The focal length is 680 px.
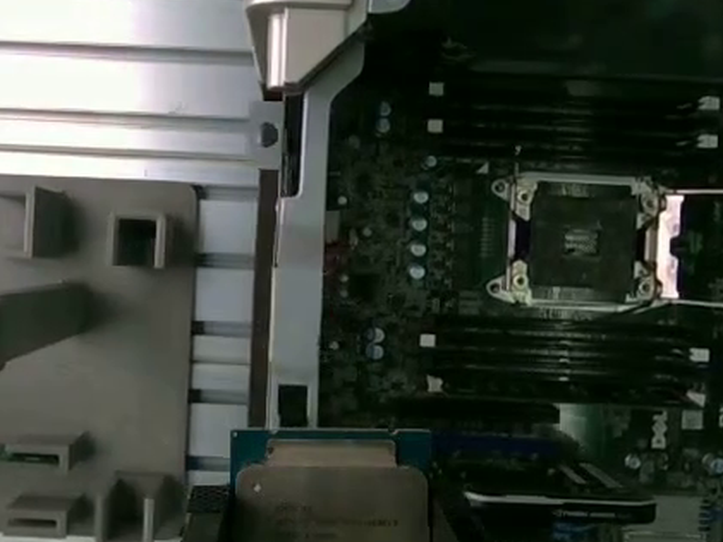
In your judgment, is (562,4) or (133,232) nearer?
(562,4)

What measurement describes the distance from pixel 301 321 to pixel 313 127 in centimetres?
7.0

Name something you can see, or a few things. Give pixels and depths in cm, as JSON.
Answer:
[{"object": "case wall", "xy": [292, 83], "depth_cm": 23.0}]

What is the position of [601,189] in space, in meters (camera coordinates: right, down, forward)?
(0.132, -0.045, 0.390)

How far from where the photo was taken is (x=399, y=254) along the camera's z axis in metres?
0.382

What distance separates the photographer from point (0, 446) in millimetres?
371

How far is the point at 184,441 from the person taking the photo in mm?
389

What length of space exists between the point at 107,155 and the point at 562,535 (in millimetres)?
337

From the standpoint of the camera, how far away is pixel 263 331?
0.380 meters

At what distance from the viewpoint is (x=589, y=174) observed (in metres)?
0.390

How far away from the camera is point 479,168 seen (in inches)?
15.14

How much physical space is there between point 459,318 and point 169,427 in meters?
0.177

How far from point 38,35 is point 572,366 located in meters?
0.361

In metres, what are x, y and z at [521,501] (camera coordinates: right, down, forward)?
(0.071, 0.104, 0.320)

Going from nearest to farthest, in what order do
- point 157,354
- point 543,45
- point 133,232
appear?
point 543,45 < point 133,232 < point 157,354

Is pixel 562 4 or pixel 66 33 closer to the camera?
pixel 562 4

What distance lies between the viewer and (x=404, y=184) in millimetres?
381

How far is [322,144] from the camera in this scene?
0.796 feet
